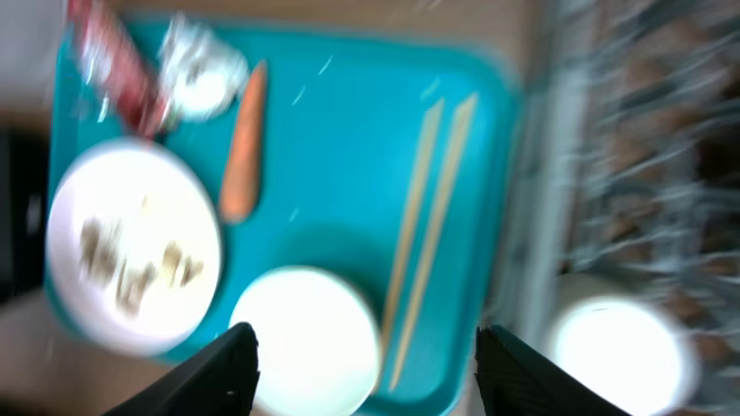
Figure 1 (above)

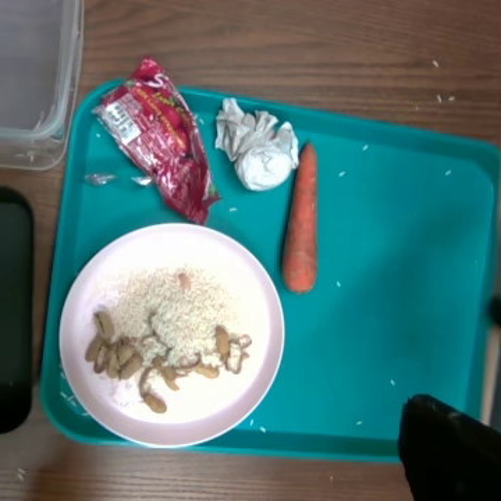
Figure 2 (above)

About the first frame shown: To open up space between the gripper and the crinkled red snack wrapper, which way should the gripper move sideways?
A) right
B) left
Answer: A
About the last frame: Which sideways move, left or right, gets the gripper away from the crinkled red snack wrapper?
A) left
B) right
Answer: B
